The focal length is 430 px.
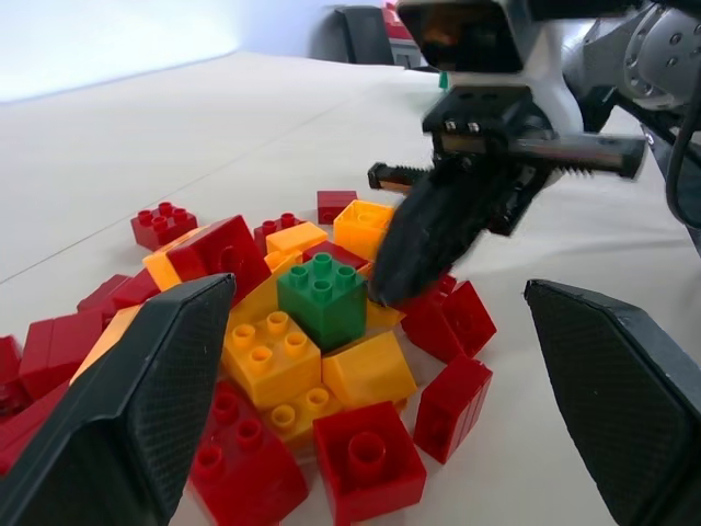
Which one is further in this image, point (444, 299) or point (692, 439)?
point (444, 299)

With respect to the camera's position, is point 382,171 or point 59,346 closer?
point 59,346

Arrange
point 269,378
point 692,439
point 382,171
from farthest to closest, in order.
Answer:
point 382,171 > point 269,378 > point 692,439

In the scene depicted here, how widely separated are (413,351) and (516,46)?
134 mm

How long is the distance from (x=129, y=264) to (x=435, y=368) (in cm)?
19.9

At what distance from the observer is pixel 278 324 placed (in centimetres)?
17.3

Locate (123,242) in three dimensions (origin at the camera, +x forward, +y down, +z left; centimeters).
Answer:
(29.3, -1.5, 15.5)

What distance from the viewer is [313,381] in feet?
0.57

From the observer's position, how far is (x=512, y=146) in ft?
0.53

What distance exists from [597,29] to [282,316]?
0.21m

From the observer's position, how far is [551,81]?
16.3 centimetres

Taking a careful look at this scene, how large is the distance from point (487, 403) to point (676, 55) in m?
0.20

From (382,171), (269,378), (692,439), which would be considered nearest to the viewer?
(692,439)

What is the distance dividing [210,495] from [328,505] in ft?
0.14

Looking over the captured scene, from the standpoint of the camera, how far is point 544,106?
163 mm

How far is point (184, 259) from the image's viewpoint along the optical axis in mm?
173

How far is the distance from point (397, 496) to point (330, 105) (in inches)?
21.76

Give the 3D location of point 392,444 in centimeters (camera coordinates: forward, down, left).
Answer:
(14.4, 6.0, -1.4)

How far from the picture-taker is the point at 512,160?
166 mm

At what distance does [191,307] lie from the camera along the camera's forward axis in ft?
0.25

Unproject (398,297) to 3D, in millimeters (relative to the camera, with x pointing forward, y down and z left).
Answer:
(170, 13, -19)

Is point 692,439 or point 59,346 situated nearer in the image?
point 692,439

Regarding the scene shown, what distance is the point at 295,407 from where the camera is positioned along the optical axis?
6.56 inches
